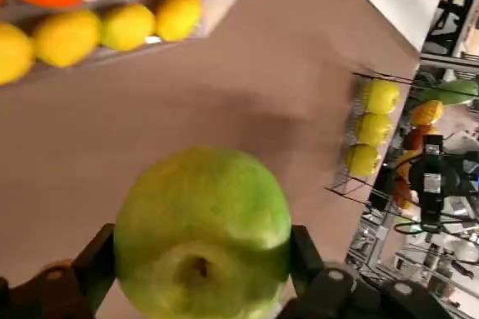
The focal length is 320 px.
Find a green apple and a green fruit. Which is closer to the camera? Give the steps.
Green apple: at (202, 226), depth ≈ 11.8 cm
Green fruit: at (373, 127), depth ≈ 96.0 cm
Compare the depths: 11.8 < 96.0
Closer: green apple
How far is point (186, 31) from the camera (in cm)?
43.5
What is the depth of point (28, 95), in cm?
37.8
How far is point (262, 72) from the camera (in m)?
0.669
